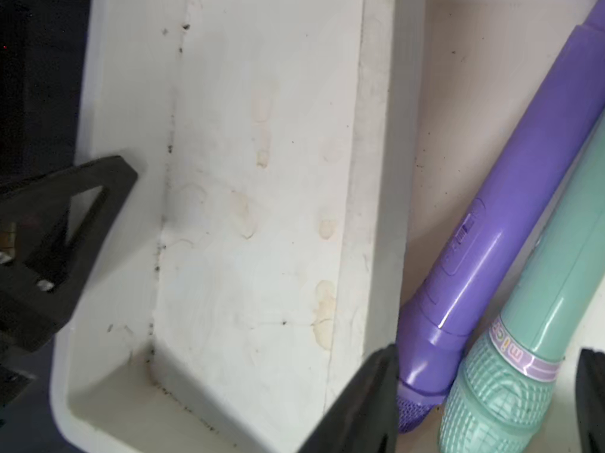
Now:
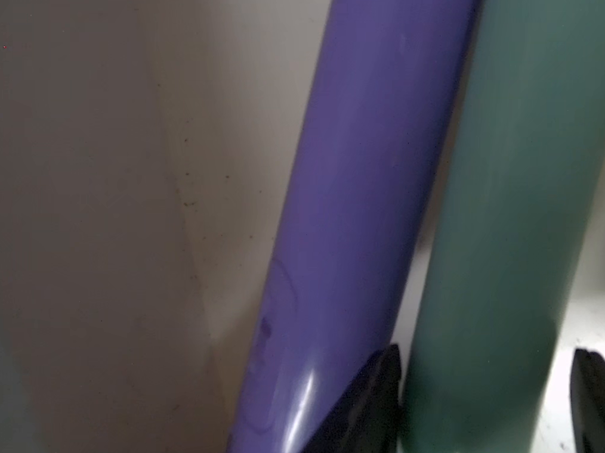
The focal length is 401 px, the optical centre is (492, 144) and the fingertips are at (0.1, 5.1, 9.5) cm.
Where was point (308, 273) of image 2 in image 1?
[498, 211]
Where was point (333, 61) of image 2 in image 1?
[534, 122]
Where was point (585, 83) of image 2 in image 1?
out of view
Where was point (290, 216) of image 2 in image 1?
[495, 183]
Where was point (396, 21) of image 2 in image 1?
[568, 113]
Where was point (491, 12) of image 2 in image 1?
out of view
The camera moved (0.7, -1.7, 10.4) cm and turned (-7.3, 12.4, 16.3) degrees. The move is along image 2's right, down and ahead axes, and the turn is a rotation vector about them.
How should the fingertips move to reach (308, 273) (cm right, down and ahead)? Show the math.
Match in image 1: (498, 211)
Lens distortion: small
Corrected for the turn = (498, 211) rotated by (7.3, -12.4, -16.3) degrees = (423, 168)
Disparity in x = 423 − 308 = 115 px
Pixels from centre = 423 − 492 = -69 px
Depth = (focal length × move right − pixels from centre × move ahead) ÷ disparity = (401 × 0.7 − (-69) × 10.4) ÷ 115 = (280.7 − (-717.6)) ÷ 115 = 998.3 ÷ 115 = 8.7 cm
Right of the camera ≈ -4.0 cm
Down from the camera ≈ 2.6 cm
Offset = (right, down, depth) − fingertips = (-4.0, 2.6, 8.7) − (0.1, 5.1, 9.5) = (-4.1, -2.5, -0.8) cm
Between the fingers? no
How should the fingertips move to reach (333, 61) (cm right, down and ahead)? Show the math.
Match in image 1: (534, 122)
Lens distortion: small
Corrected for the turn = (534, 122) rotated by (7.3, -12.4, -16.3) degrees = (432, 72)
Disparity in x = 432 − 333 = 99 px
Pixels from centre = 432 − 492 = -60 px
Depth = (focal length × move right − pixels from centre × move ahead) ÷ disparity = (401 × 0.7 − (-60) × 10.4) ÷ 99 = (280.7 − (-624)) ÷ 99 = 904.7 ÷ 99 = 9.1 cm
Right of the camera = (x − centre x) × depth ÷ focal length = (333 − 492) × 9.1 ÷ 401 = -3.6 cm
Down from the camera = (y − centre y) × depth ÷ focal length = (61 − 144) × 9.1 ÷ 401 = -1.9 cm
Offset = (right, down, depth) − fingertips = (-3.6, -1.9, 9.1) − (0.1, 5.1, 9.5) = (-3.7, -7.0, -0.4) cm
Between the fingers? no
